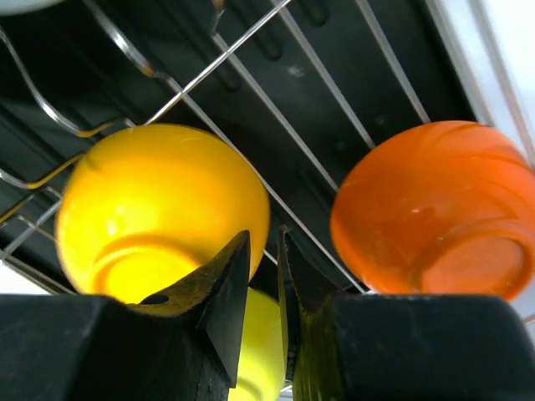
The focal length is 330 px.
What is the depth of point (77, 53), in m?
0.178
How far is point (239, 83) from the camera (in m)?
0.192
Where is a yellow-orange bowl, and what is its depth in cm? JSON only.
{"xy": [159, 195], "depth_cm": 13.5}
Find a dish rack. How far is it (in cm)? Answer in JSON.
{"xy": [329, 77], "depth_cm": 19.2}
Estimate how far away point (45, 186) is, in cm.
21.2
